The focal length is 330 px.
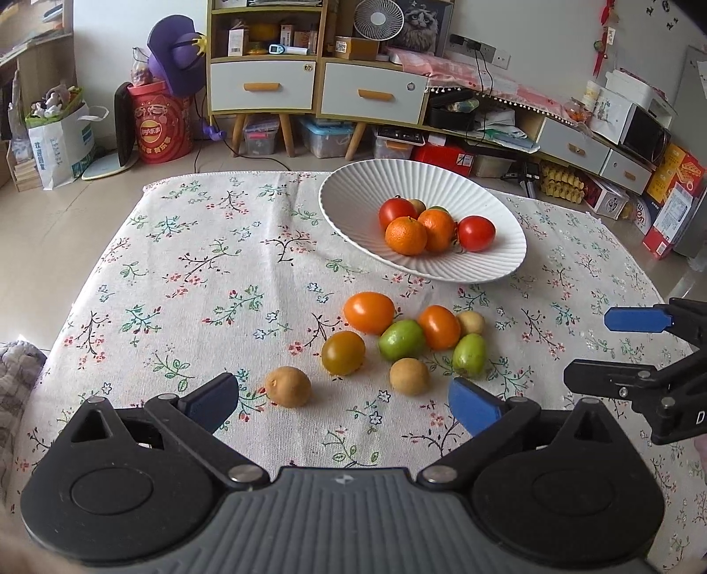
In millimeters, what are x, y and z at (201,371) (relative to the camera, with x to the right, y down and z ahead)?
(-97, 48, 208)

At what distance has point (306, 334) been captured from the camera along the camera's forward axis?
0.790 feet

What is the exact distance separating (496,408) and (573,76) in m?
1.829

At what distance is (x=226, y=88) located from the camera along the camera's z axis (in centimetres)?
88.4

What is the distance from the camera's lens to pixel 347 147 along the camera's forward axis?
3.823 ft

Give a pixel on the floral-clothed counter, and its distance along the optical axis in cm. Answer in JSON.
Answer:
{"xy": [177, 274], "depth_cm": 26.5}

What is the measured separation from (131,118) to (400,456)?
1379 mm

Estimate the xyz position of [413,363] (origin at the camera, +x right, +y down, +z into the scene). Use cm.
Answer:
(4.5, 3.9, 20.7)

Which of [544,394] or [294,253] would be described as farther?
[294,253]

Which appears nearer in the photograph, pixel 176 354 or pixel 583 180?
pixel 176 354

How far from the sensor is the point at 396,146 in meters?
1.151

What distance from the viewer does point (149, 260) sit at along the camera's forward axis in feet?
0.897

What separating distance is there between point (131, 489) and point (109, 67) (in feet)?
5.453

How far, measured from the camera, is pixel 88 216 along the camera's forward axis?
32.96 inches

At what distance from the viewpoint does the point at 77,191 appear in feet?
3.070

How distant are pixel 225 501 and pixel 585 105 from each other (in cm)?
190.3

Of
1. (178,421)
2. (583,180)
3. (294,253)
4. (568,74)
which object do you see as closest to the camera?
(178,421)

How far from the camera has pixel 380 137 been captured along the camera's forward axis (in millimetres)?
1096
